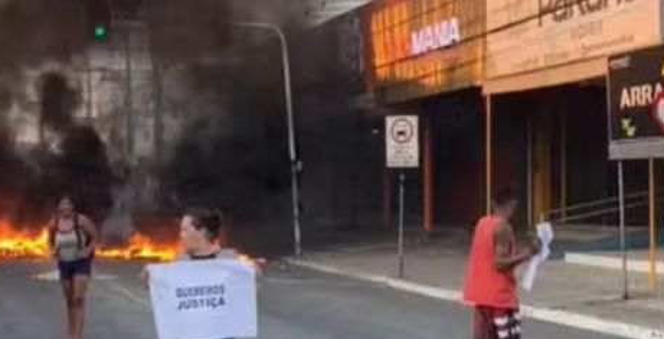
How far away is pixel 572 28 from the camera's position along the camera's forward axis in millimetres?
25049

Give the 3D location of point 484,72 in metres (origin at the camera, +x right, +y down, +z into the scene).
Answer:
(3.14, -2.01, 29.17)

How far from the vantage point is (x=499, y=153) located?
112ft

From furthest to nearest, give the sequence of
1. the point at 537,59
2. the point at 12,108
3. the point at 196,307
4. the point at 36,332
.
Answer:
the point at 12,108, the point at 537,59, the point at 36,332, the point at 196,307

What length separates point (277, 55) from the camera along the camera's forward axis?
131ft

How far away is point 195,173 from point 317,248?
581 centimetres

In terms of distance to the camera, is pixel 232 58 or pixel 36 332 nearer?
pixel 36 332

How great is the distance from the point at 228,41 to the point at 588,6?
13.4 metres

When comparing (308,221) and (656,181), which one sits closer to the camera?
(656,181)

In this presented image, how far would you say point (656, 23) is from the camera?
2185cm

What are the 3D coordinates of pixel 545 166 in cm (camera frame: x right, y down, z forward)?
(482, -7, 3228)

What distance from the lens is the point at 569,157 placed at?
31474 mm

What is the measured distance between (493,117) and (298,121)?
28.7ft

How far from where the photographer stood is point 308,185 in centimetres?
4312

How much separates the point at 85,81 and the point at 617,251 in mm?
17117

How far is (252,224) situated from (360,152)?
597 cm

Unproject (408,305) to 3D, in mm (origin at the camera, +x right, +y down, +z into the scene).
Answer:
(976, 1755, 18200)

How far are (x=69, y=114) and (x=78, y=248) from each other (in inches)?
955

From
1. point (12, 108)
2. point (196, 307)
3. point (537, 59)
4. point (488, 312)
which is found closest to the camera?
point (196, 307)

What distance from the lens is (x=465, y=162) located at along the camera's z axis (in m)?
36.8

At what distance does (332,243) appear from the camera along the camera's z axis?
35.2 m

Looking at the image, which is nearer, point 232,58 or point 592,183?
point 592,183

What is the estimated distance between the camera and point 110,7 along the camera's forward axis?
103 ft
